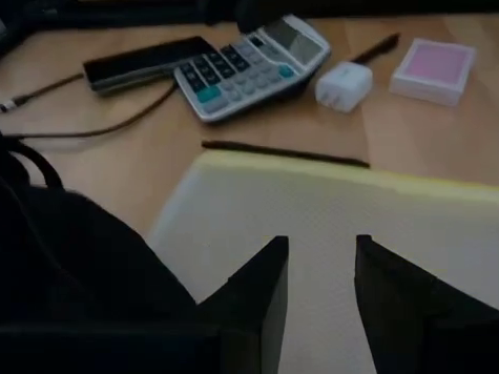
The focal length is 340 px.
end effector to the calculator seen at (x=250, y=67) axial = 285 millimetres
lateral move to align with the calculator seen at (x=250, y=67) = left: 45 millimetres
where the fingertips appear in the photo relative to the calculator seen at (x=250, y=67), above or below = below
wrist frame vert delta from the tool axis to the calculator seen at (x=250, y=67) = up: 57 millimetres
